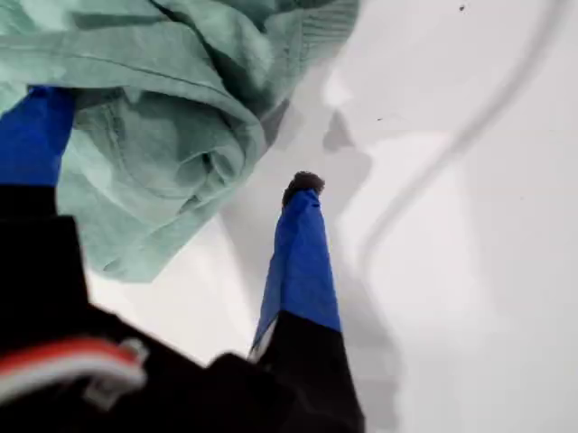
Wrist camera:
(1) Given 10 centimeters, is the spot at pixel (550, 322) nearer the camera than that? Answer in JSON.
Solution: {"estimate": false}
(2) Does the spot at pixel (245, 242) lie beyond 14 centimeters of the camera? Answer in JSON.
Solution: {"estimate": true}
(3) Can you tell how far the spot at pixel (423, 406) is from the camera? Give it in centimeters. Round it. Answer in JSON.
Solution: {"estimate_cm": 24}
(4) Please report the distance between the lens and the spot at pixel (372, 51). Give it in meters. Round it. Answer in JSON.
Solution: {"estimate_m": 0.18}
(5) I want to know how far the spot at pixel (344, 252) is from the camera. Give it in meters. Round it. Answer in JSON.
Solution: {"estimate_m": 0.22}
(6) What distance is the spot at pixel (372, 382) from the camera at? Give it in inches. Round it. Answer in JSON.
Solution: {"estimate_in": 10}
